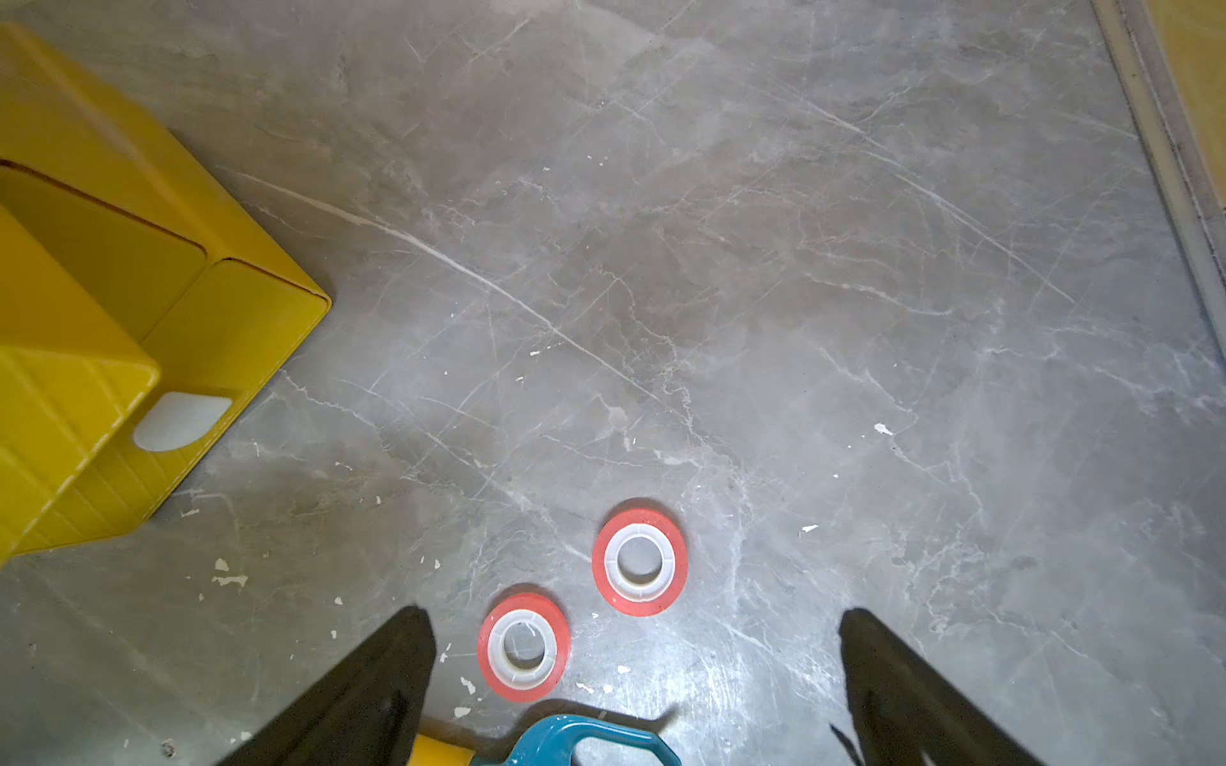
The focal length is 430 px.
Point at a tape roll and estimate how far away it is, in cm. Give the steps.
Position in the image: (640, 599)
Edges: (592, 562), (688, 562)
Size in pixels = 688 - 592 = 96 px
Real size ≈ 5.4 cm
Depth = focal length · real size / size in pixels = 430 · 5.4 / 96 = 24.2 cm
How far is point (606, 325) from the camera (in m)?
0.266
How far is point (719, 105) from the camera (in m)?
0.276
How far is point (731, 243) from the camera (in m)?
0.265
